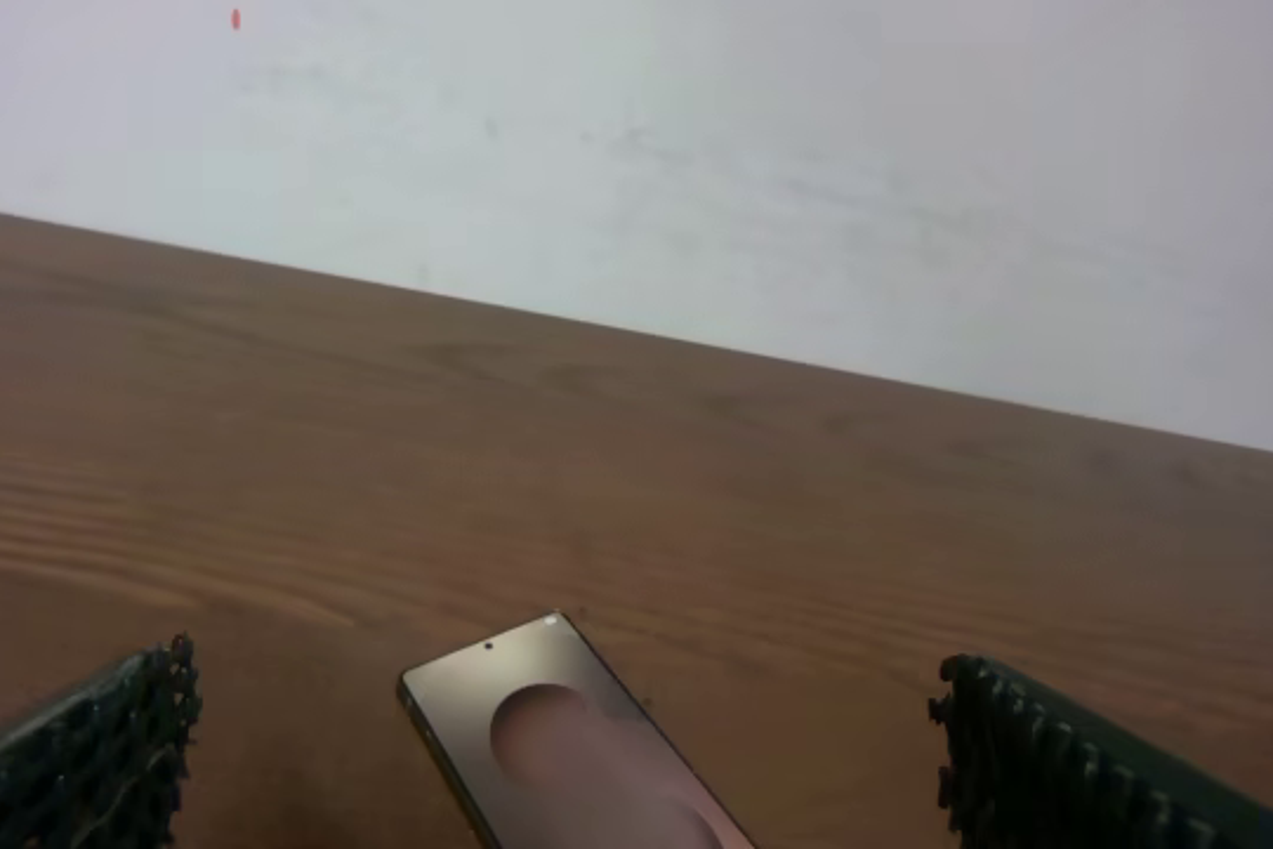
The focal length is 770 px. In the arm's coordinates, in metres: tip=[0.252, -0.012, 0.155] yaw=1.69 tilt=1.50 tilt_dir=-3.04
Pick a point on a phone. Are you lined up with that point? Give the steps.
Phone: at (566, 774)
Spot straight below the gripper: below the picture
Gap right in the picture ≈ 0.029 m
Gap up in the picture ≈ 0.102 m
Picture right, in the arm's axes = (cos(yaw), sin(yaw)) = (cos(1.69), sin(1.69)) = (-0.119, 0.993)
Picture up, in the arm's axes = (-sin(yaw), cos(yaw)) = (-0.993, -0.119)
Move = gap right × picture right + gap up × picture up = 0.029 × (-0.119, 0.993) + 0.102 × (-0.993, -0.119) = (-0.105, 0.017) m
Target = tip + move = (0.252, -0.012) + (-0.105, 0.017) = (0.147, 0.005) m
Length of the move = √((-0.105)² + 0.017²) = 0.106 m
Lined up (within 0.02 m)? 0.106 ≥ 0.02, so no
